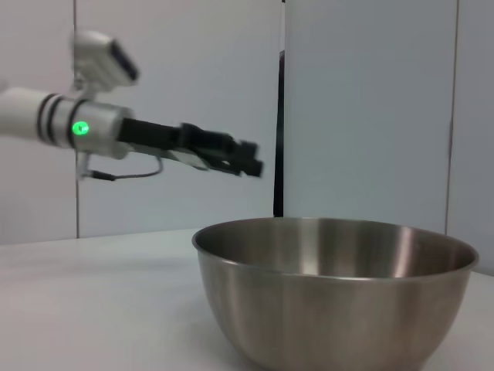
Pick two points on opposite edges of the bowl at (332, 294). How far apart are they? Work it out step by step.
Physical size ≈ 17.2 cm
Edge pixels: (206, 294), (463, 294)
Size in pixels = 463 − 206 = 257 px
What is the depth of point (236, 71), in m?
0.923
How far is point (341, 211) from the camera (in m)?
0.870
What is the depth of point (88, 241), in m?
0.786
